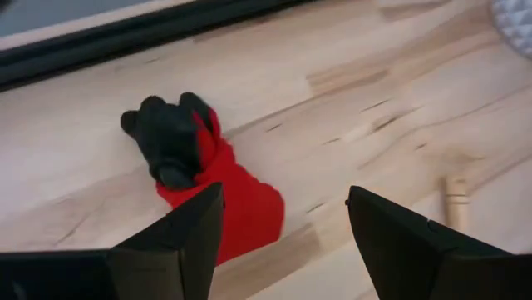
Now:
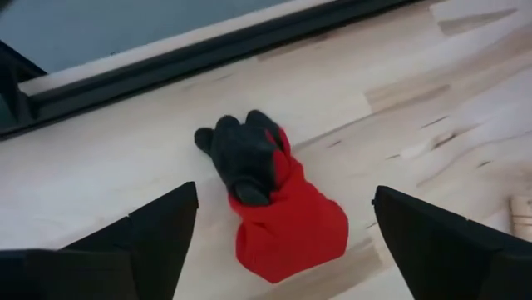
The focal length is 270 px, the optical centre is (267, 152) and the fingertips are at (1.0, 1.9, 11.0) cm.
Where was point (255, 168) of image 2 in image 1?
[180, 151]
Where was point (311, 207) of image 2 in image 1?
[242, 191]
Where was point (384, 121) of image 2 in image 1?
[325, 104]
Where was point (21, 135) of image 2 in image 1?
out of view
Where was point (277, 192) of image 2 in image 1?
[201, 174]
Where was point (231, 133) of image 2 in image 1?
[155, 115]
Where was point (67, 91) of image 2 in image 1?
out of view
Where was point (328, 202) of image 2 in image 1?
[262, 185]
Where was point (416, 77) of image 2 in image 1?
[358, 61]
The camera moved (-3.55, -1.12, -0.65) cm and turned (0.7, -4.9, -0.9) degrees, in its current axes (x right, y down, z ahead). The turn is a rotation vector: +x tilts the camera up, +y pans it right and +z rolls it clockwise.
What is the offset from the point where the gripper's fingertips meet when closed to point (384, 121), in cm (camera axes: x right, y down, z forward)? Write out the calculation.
In image 1: (325, 104)
Lens distortion: small
With the camera's turn undone = (325, 104) rotated by (-0.7, 4.9, 0.9) degrees = (350, 107)
Disparity in x = 350 − 384 = -34 px
Pixels from centre = 350 − 267 = 83 px
Depth = (focal length × move right − pixels from centre × move ahead) ÷ disparity = (270 × (-3.55) − 83 × (-0.65)) ÷ (-34) = (-958.5 − (-53.95)) ÷ (-34) = -904.55 ÷ (-34) = 26.6 cm
Right of the camera = (x − centre x) × depth ÷ focal length = (384 − 267) × 26.6 ÷ 270 = 11.5 cm
Down from the camera = (y − centre y) × depth ÷ focal length = (121 − 152) × 26.6 ÷ 270 = -3.1 cm
From the fingertips = (right, down, depth) − fingertips = (11.5, -3.1, 26.6) − (1.0, 1.9, 11.0) = (10.5, -5.0, 15.6) cm
Would closing now pinch that exact spot? no
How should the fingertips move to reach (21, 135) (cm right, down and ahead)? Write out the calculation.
In image 1: out of view, so can't triangulate
Depth by eye ≈ 22.8 cm
Right of the camera ≈ -21.1 cm
Down from the camera ≈ -1.5 cm
From the fingertips = (right, down, depth) − fingertips = (-21.1, -1.5, 22.8) − (1.0, 1.9, 11.0) = (-22.1, -3.4, 11.8) cm
Would closing now pinch that exact spot? no
